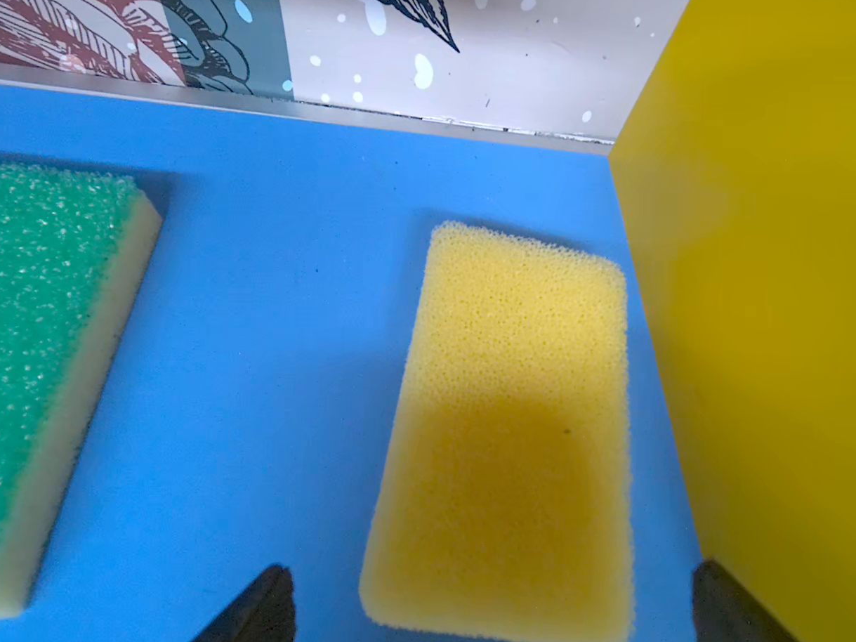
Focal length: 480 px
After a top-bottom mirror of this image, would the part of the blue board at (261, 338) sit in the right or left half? Left
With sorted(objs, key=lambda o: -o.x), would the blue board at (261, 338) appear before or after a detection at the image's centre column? After
